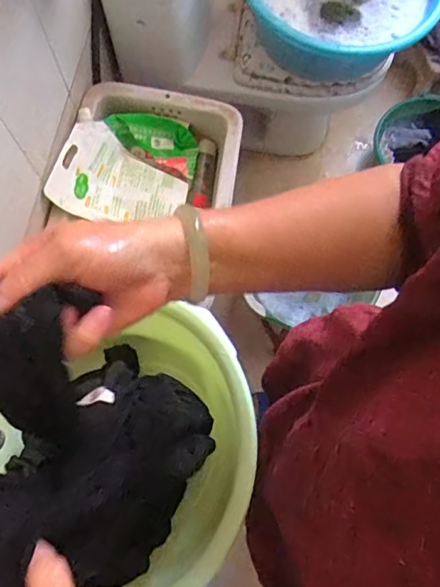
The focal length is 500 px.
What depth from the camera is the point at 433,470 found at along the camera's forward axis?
263mm

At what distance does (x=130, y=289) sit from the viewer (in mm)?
291

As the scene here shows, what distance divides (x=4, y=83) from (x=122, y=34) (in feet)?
1.445

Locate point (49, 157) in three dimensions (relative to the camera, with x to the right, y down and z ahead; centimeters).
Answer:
(-32.3, -25.8, 93.1)

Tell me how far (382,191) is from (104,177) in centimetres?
78.4

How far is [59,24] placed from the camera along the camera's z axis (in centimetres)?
83.7

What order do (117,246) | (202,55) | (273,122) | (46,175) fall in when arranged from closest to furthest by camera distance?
(117,246) → (46,175) → (202,55) → (273,122)

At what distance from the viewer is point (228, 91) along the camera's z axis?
1.215 metres

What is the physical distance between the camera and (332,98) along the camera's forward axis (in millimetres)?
1246

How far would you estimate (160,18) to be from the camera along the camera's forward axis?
3.345 feet

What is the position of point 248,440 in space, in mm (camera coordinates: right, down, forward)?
(29, 151, 533)

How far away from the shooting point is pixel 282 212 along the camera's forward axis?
0.339m

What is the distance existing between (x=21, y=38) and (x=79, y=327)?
663 millimetres

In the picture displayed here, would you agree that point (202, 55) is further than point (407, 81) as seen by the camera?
No

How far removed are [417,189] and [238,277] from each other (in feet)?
0.445

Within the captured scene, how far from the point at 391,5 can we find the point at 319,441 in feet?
3.417

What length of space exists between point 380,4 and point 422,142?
58.1 cm

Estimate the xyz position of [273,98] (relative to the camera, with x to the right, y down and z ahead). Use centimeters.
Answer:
(13.4, -48.7, 121.3)

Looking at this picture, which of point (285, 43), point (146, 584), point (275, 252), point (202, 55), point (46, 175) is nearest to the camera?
point (275, 252)

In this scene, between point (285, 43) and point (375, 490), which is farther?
point (285, 43)

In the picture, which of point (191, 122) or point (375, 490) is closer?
point (375, 490)

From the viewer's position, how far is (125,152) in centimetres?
109.2

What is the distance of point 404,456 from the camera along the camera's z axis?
0.277m
